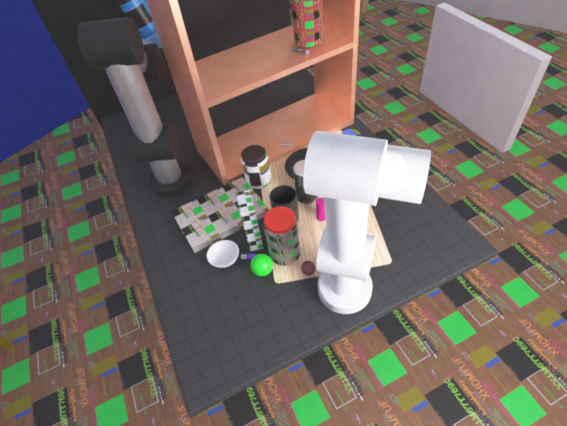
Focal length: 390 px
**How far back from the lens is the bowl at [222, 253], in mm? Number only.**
1074

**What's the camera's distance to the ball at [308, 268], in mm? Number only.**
981

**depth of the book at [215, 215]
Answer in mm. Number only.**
1141

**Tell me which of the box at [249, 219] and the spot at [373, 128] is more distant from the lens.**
spot at [373, 128]

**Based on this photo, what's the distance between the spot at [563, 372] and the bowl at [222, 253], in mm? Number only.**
1566

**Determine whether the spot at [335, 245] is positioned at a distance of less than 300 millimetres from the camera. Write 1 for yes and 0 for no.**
0

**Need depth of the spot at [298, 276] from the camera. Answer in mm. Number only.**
1009

